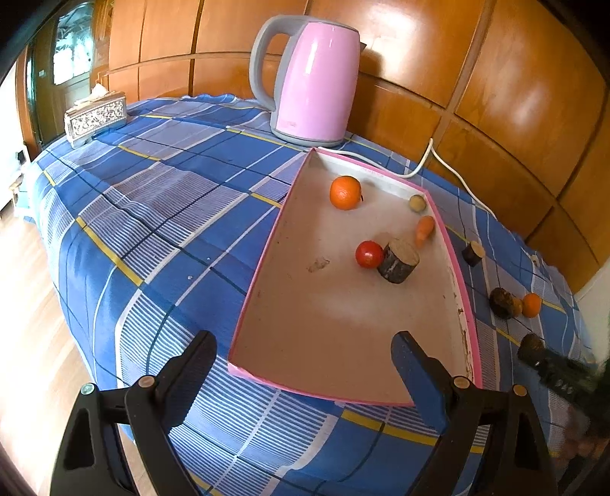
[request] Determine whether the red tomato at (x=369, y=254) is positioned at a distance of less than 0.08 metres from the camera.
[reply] Nope.
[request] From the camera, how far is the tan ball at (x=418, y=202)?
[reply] 0.295 metres.
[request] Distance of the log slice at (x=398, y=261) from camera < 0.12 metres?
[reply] Nope.
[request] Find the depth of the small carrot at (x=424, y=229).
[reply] 0.259 metres.
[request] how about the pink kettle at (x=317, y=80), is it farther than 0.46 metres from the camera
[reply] Nope.
